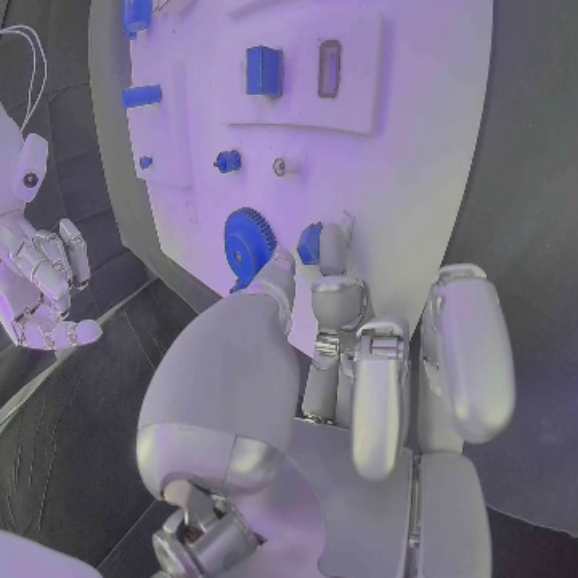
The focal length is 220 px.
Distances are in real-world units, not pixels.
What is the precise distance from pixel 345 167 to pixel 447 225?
0.06 m

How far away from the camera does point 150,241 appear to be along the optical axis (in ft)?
1.21

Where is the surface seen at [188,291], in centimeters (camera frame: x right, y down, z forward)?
(-16.1, 0.3, 33.0)

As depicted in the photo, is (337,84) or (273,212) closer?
(337,84)

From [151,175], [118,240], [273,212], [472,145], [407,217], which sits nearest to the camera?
[472,145]

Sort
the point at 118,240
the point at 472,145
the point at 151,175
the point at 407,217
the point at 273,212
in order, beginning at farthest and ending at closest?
the point at 118,240 → the point at 151,175 → the point at 273,212 → the point at 407,217 → the point at 472,145

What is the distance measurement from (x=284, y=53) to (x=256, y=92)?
0.03m

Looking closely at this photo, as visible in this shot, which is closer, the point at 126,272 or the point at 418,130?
the point at 418,130

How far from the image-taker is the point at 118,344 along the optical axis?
2.881 feet

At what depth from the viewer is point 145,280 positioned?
1.24m

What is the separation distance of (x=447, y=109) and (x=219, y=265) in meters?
0.22

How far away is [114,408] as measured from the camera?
0.72m

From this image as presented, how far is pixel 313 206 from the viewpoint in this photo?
0.443 ft

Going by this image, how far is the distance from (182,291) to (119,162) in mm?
272

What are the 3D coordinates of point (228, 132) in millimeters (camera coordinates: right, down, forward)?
(-47, -97, 149)

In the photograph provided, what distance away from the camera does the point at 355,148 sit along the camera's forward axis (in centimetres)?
10.6

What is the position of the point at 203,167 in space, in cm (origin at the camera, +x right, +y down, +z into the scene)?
(-8.0, -9.0, 18.3)

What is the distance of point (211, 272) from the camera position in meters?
0.25

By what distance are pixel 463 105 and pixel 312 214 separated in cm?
10.1

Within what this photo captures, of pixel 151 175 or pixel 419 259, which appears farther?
pixel 151 175

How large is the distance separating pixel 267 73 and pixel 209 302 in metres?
0.25

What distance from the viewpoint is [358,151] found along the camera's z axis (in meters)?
0.10

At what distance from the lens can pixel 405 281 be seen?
0.12 meters
